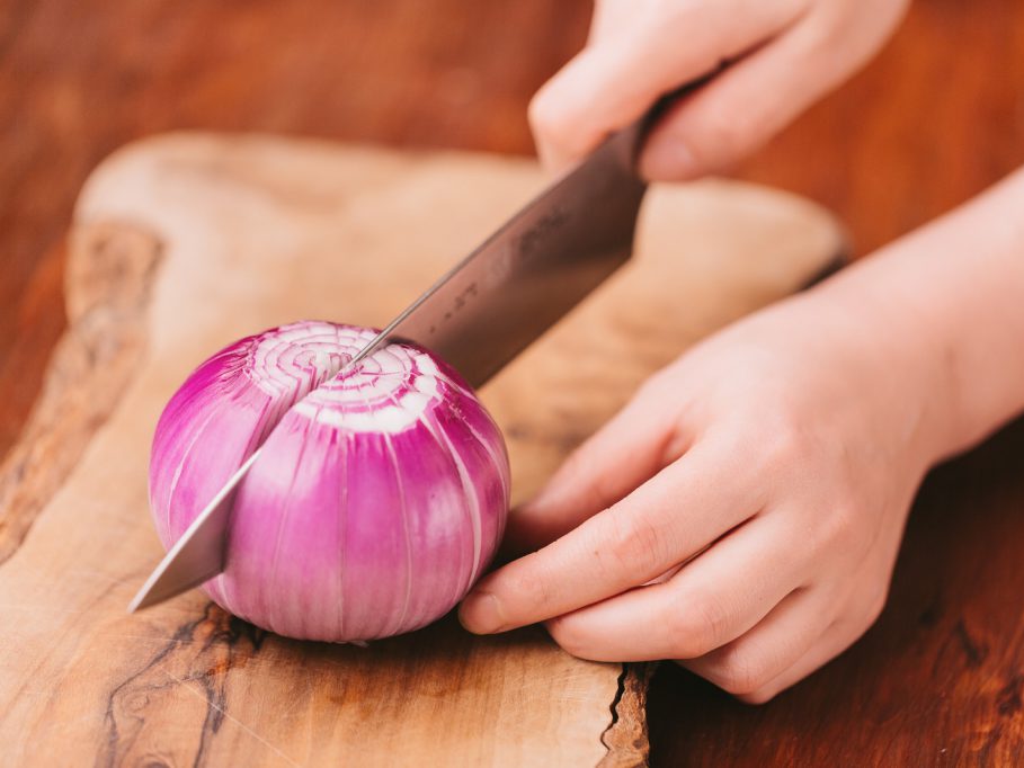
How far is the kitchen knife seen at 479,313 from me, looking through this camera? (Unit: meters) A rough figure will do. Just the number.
0.46
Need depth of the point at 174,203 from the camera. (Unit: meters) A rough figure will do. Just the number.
0.56
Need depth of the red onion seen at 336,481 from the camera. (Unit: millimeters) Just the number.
387
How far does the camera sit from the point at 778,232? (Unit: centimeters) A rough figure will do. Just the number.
58
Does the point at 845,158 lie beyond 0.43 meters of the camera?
Yes.
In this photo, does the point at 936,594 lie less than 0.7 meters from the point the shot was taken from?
Yes.
